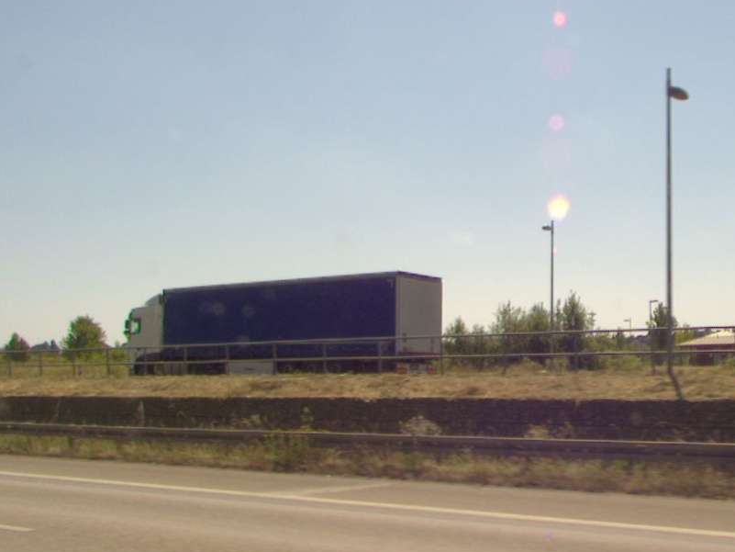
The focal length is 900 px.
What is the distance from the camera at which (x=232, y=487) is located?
15.5 meters

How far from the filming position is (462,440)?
15.9 meters

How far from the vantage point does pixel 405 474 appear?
16350 millimetres

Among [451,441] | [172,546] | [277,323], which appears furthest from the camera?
[277,323]

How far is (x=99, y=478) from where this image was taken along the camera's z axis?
17.4m

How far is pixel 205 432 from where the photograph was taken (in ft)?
68.3

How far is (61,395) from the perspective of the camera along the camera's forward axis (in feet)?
98.7

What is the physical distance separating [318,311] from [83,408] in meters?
9.82

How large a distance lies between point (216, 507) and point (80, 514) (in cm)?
163

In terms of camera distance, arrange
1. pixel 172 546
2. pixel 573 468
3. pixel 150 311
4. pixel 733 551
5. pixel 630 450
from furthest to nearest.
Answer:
pixel 150 311
pixel 573 468
pixel 630 450
pixel 172 546
pixel 733 551

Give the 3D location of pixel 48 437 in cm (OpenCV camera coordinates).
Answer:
(-821, 415, 2535)

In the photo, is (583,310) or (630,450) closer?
(630,450)

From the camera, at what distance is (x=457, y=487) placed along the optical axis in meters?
15.0

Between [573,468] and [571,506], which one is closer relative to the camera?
[571,506]

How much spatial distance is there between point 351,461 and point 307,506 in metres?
4.99

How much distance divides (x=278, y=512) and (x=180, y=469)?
26.1ft

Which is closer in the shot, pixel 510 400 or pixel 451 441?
pixel 451 441

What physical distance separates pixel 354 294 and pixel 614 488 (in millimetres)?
21885

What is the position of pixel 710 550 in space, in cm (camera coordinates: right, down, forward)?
(336, 258, 827)

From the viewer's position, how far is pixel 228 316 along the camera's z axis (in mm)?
39519

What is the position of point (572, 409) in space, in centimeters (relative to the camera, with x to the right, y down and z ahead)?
(410, 256, 1767)

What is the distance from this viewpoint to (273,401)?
23.6m

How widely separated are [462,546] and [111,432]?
52.6ft
